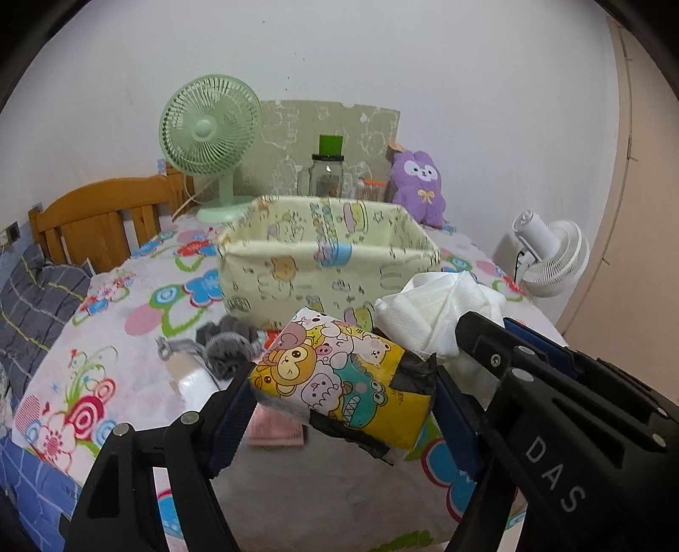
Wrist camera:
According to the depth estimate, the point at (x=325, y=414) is 9 centimetres from the camera.
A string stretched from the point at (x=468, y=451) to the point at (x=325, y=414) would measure 5 centimetres.
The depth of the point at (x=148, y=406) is 16 centimetres.
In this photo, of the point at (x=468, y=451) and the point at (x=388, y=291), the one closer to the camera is the point at (x=468, y=451).
